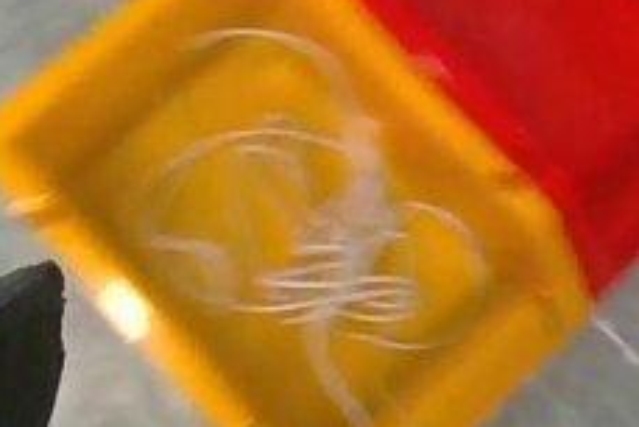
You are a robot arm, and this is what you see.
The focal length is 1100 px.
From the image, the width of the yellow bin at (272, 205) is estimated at 11.7cm.
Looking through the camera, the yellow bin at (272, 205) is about 40.7cm away.
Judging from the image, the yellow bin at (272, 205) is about 18.0cm long.
